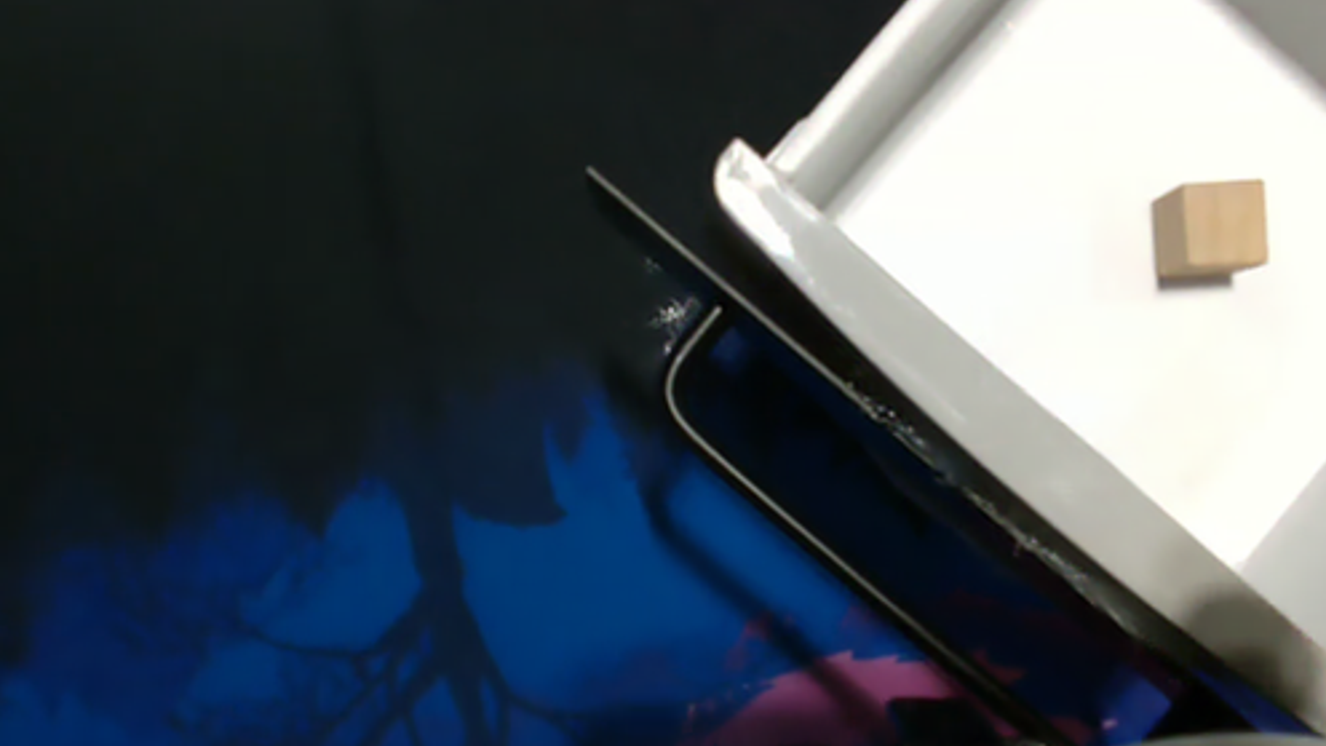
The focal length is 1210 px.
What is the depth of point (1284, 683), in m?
0.218
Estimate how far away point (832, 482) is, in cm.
39.9
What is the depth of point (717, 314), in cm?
24.1
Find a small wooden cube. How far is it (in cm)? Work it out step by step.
Location: (1209, 215)
Opposite edges: (1206, 183), (1213, 276)
Size in the image = √((1213 − 1206)² + (276 − 183)²) = 93 px
Real size ≈ 2.2 cm
Depth = focal length × real size / size in the image = 1210 × 2.2 / 93 = 28.6 cm
